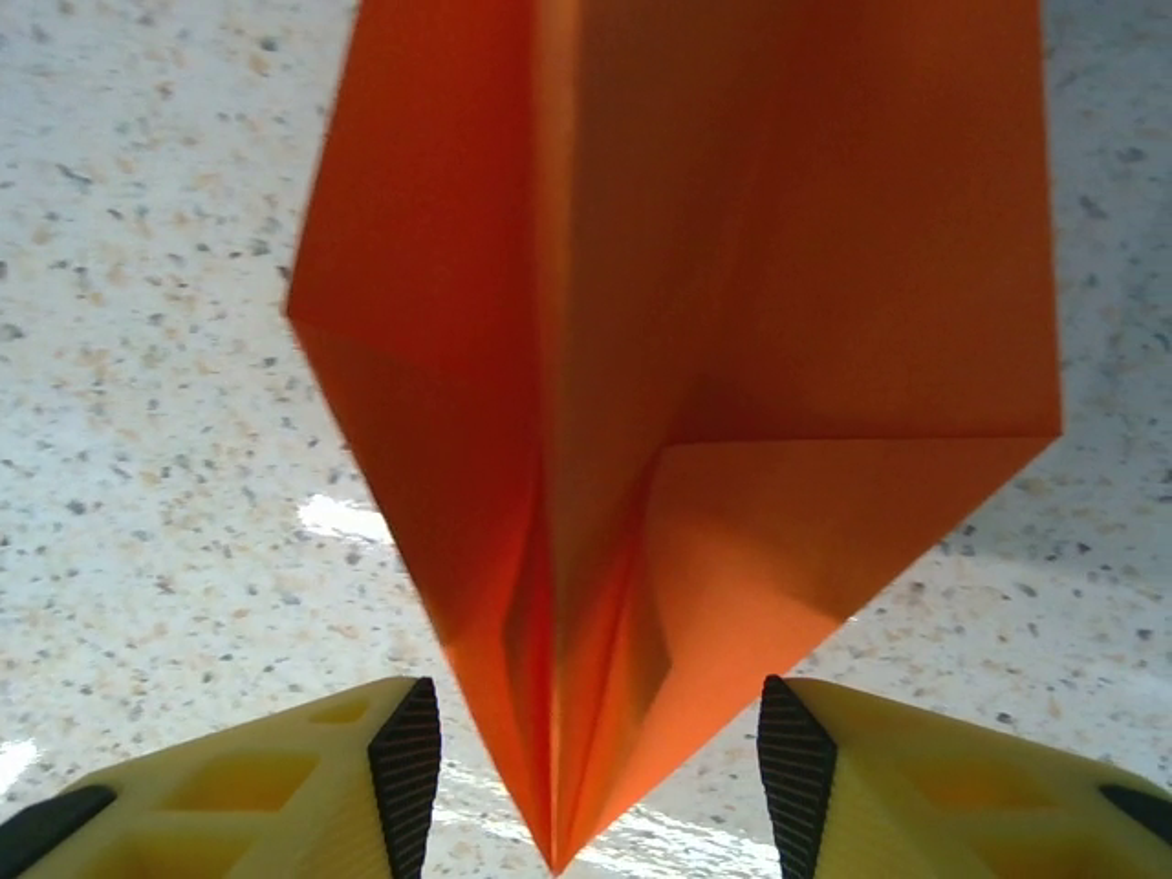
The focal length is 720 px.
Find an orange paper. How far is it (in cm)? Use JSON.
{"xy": [672, 297], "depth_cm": 9.4}
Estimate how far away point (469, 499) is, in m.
0.09
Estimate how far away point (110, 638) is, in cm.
15.7
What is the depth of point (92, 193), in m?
0.13
